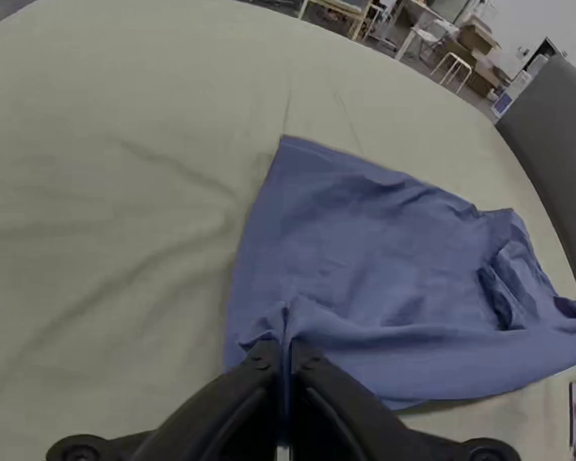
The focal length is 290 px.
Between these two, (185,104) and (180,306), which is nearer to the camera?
(180,306)

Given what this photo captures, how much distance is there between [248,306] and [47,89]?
0.514 m

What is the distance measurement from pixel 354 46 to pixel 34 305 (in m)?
1.212

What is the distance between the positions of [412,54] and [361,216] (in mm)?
4452

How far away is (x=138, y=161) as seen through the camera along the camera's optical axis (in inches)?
13.69

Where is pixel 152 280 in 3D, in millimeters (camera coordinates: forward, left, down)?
(279, 142, 53)

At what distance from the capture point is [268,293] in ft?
0.982

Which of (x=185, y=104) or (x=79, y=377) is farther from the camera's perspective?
(x=185, y=104)

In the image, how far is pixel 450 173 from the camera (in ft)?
2.081

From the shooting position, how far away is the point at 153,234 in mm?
305

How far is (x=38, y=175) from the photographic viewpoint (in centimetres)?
28.1

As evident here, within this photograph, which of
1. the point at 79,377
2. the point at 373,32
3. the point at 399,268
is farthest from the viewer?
the point at 373,32

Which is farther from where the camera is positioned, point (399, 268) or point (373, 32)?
point (373, 32)

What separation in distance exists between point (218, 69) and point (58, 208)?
1.390ft

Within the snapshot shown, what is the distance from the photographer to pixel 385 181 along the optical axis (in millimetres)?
458

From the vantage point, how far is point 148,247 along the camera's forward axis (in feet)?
0.967

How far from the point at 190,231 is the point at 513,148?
53.54 inches

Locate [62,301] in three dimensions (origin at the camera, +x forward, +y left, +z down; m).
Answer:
(0.229, 0.229, 0.074)

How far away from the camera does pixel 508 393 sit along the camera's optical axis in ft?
1.154

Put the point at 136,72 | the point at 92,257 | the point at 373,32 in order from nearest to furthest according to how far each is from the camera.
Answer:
the point at 92,257, the point at 136,72, the point at 373,32

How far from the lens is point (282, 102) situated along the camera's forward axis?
53.1 centimetres

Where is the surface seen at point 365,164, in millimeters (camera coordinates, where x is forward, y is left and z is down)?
(477, -133, -112)

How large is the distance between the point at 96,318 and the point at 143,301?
5.3cm
